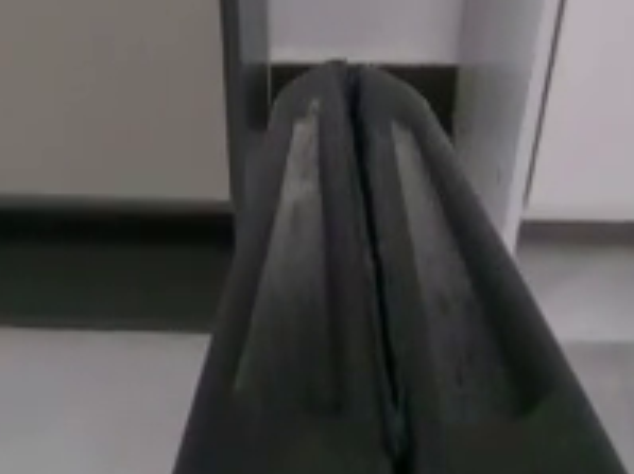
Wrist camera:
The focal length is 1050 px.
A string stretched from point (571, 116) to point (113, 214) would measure 35.0 cm.
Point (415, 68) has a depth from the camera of 93.2 cm.
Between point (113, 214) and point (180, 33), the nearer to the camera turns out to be point (180, 33).
